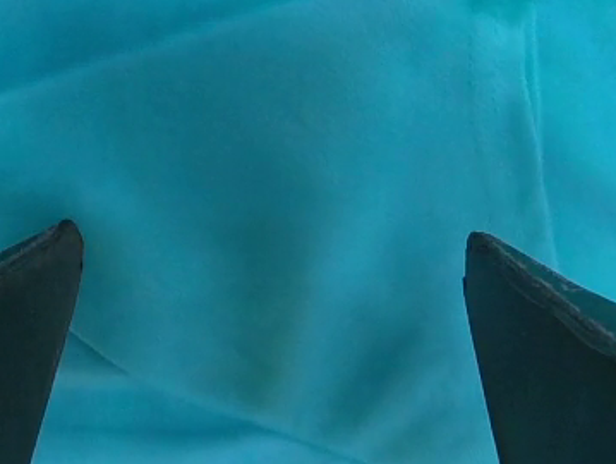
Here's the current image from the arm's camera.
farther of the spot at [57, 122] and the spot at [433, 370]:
The spot at [433, 370]
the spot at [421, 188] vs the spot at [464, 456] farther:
The spot at [464, 456]
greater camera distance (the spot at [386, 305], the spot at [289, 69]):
The spot at [386, 305]
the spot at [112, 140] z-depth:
15 cm
